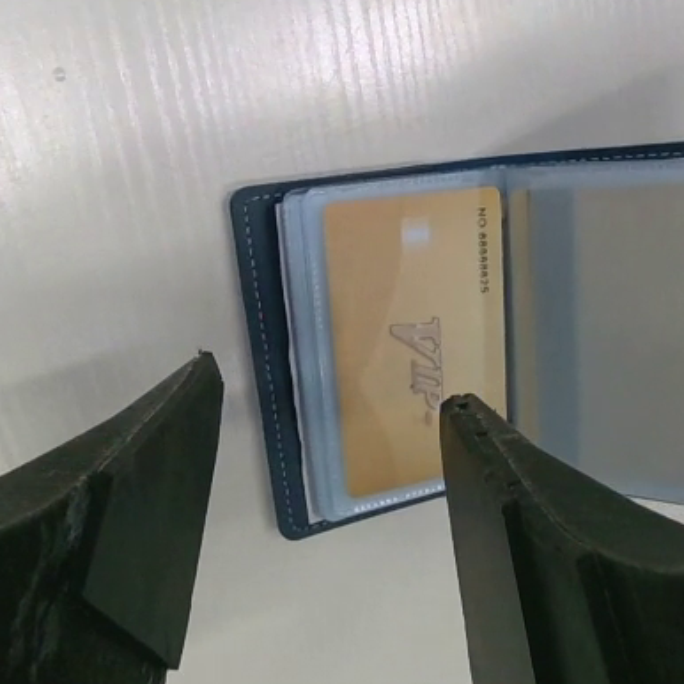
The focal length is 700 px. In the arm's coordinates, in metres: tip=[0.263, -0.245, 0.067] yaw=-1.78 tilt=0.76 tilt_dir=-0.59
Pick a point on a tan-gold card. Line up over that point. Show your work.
Tan-gold card: pixel (415, 261)
Going straight down, the gripper lands at: (280, 360)
Error right in the image ≈ 0.037 m
Error up in the image ≈ 0.026 m
Image right, in the arm's axes = (cos(yaw), sin(yaw)) = (cos(-1.78), sin(-1.78)) = (-0.208, -0.978)
Image up, in the arm's axes = (-sin(yaw), cos(yaw)) = (0.978, -0.208)
Move = error right · image right + error up · image up = 0.037 · (-0.208, -0.978) + 0.026 · (0.978, -0.208) = (0.018, -0.042) m
Goal = tip + move = (0.263, -0.245) + (0.018, -0.042) = (0.281, -0.287) m
Distance to move = √(0.018² + (-0.042)²) = 0.046 m
Lined up before the move (within 0.02 m)? 0.046 ≥ 0.02, so no
